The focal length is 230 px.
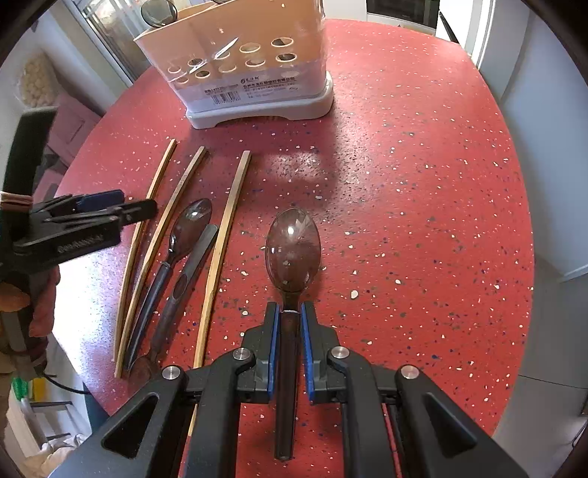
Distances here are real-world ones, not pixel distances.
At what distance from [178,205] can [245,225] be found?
7.1 centimetres

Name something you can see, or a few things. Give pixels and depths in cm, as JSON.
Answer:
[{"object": "holder", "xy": [249, 72], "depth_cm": 14.9}, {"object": "tabletop", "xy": [406, 183], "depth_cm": 15.6}, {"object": "brown spoon", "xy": [292, 254], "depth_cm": 12.5}]

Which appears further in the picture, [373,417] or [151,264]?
[151,264]

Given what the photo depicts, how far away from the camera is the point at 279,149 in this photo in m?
0.186

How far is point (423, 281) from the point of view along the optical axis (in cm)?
13.0

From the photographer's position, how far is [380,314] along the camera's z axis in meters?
0.129

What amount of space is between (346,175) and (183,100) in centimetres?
17.7

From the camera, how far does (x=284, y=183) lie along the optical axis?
17.2 centimetres

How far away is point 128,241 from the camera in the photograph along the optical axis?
0.592 ft

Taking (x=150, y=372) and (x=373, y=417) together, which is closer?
(x=373, y=417)

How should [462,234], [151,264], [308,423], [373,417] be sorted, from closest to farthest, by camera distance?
[373,417]
[308,423]
[462,234]
[151,264]

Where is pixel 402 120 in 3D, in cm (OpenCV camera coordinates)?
(10.3, -11.4, 18.0)

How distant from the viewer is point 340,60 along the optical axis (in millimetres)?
235

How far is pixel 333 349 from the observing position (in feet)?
0.262

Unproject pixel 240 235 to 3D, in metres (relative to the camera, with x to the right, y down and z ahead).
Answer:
(-0.038, -0.003, 0.162)

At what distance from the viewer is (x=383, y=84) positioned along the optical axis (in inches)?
8.02

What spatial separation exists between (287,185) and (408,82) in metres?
0.209

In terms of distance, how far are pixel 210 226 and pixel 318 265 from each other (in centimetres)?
8.8
